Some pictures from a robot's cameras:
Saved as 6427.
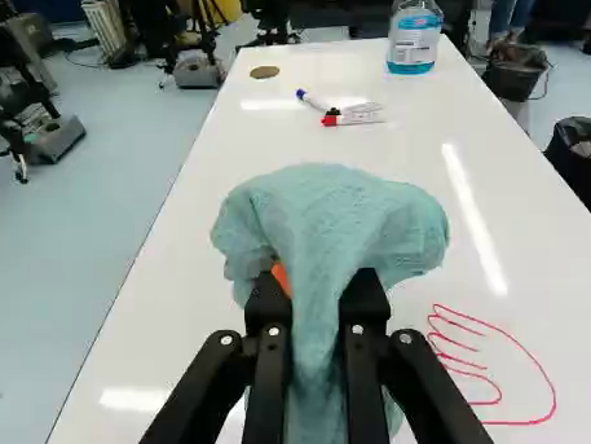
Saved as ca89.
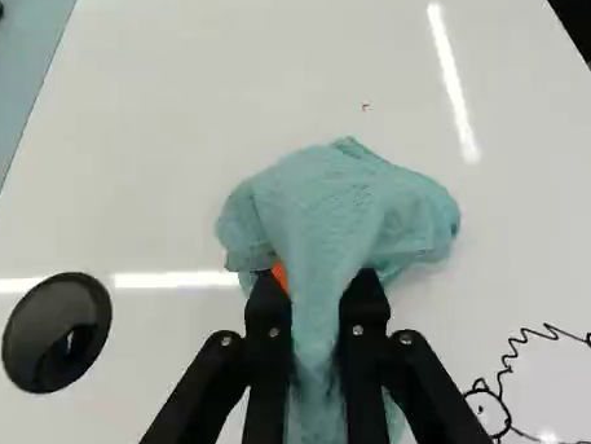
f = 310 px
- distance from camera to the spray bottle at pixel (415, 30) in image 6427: 24.6in
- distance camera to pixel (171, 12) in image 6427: 119.3in
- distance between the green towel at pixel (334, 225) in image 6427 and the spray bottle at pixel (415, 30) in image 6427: 26.5in
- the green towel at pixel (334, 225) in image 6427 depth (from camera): 5.9in
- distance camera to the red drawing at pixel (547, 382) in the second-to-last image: 10.5in
